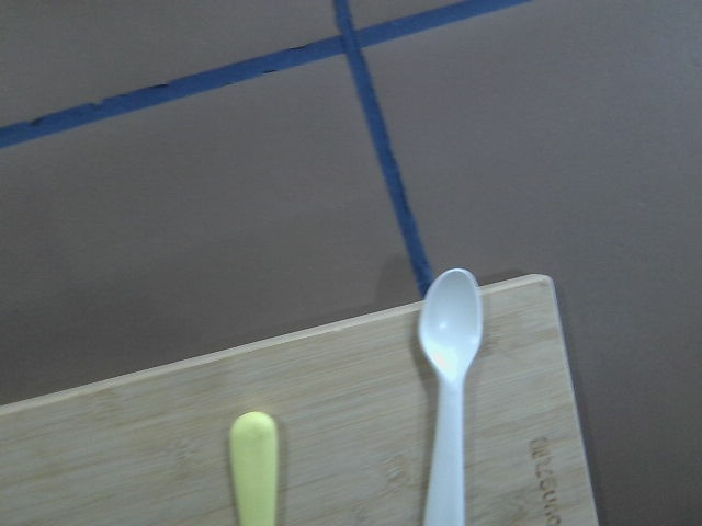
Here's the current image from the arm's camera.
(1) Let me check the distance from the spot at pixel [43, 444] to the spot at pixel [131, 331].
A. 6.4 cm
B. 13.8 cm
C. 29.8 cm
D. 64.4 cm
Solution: A.
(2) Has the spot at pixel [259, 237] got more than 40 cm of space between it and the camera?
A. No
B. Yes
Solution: A.
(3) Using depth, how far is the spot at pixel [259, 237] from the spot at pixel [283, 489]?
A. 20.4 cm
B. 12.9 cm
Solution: B.
